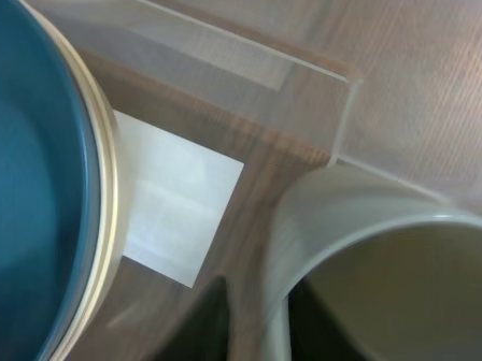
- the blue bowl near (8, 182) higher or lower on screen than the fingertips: higher
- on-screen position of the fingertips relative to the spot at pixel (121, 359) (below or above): above
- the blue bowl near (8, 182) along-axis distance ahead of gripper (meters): 0.08
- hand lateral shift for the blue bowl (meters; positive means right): -0.12
